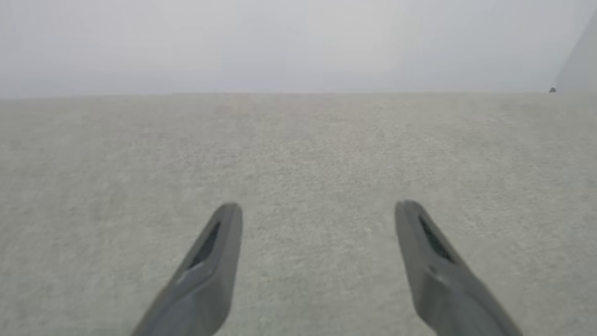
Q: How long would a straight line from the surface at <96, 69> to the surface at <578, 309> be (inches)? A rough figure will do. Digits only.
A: 19
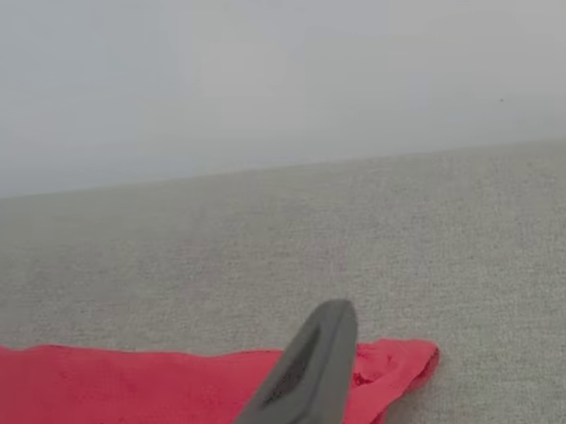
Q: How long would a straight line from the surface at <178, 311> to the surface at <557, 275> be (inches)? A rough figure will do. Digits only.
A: 8
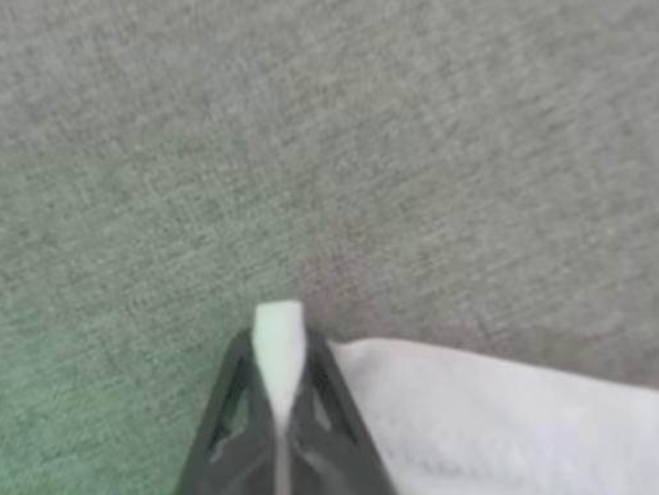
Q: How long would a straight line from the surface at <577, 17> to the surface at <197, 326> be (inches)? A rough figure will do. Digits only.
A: 3
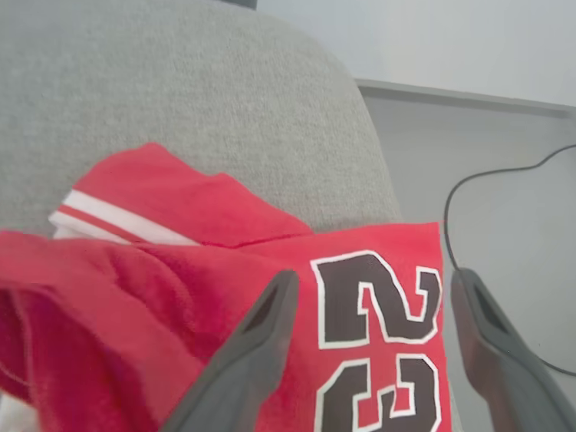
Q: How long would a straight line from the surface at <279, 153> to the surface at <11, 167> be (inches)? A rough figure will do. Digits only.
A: 6
